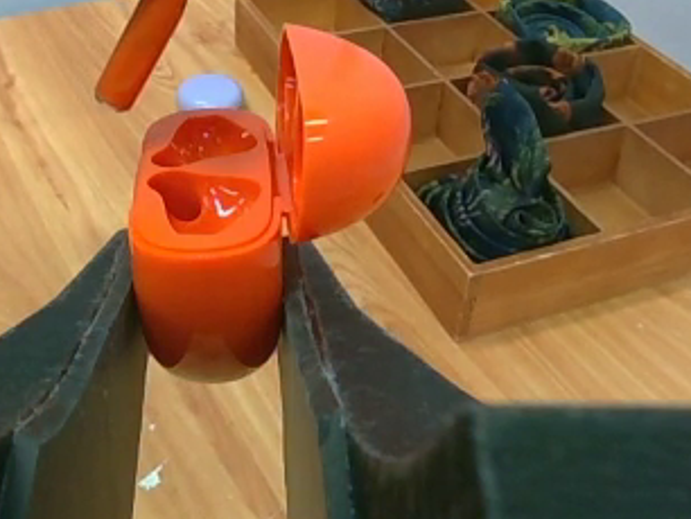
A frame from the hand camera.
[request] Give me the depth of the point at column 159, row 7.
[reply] About 0.112 meters from the camera.
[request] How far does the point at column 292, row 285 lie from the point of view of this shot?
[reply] It's about 0.120 meters away.
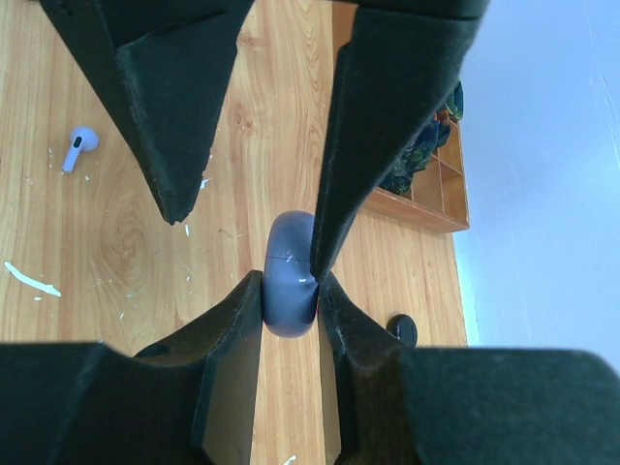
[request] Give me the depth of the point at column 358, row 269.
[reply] About 0.446 meters from the camera.
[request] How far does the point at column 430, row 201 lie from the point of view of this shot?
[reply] It's about 0.539 meters away.
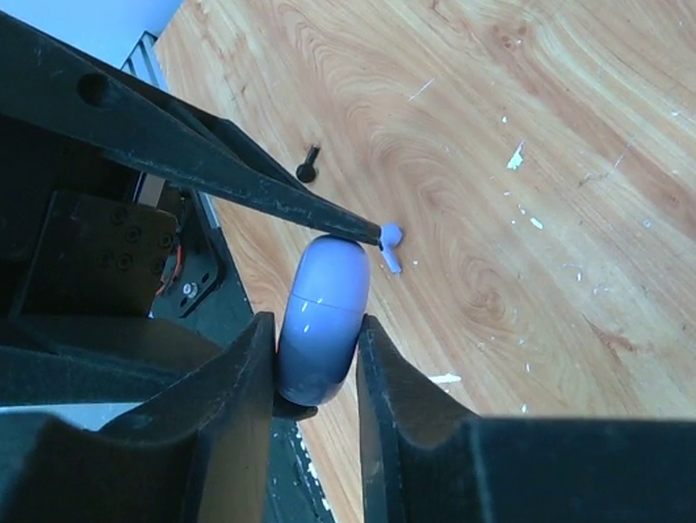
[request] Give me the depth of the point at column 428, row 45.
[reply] About 0.360 meters from the camera.
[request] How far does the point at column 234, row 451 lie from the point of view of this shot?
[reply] It's about 0.086 meters away.
